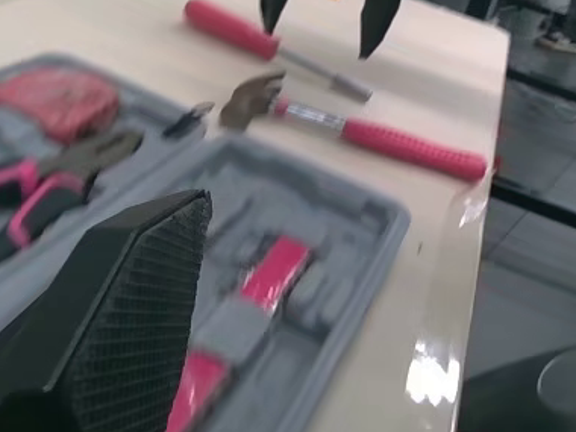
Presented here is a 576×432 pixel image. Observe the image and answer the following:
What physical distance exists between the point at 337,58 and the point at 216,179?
23.7 cm

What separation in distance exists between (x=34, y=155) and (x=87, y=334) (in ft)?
0.870

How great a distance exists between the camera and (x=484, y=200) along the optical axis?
38.7cm

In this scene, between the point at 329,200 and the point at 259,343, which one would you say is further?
the point at 329,200

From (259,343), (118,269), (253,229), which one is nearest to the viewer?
(118,269)

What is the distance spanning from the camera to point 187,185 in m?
0.310

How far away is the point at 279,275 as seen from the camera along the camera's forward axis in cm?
26.6

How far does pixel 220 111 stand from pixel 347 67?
0.495 feet

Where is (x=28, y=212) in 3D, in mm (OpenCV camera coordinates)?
(-108, -2, 267)

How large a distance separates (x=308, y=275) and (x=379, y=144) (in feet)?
0.505

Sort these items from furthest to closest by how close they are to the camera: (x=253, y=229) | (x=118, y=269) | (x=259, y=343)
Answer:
(x=253, y=229)
(x=259, y=343)
(x=118, y=269)

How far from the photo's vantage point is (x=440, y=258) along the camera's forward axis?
32.7 cm

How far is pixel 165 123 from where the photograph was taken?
0.355m

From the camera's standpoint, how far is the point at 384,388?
0.830 feet

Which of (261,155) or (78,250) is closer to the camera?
(78,250)

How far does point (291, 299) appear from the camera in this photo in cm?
26.3

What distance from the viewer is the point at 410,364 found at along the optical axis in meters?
0.265

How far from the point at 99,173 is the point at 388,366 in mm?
164

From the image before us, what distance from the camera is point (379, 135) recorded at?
40.2cm

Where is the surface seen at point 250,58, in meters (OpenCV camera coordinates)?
(-0.029, -0.125, 0.476)

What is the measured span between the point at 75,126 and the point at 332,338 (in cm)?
17.9

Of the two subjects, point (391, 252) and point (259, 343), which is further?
point (391, 252)

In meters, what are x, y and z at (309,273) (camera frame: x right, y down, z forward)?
(0.011, 0.026, 0.278)
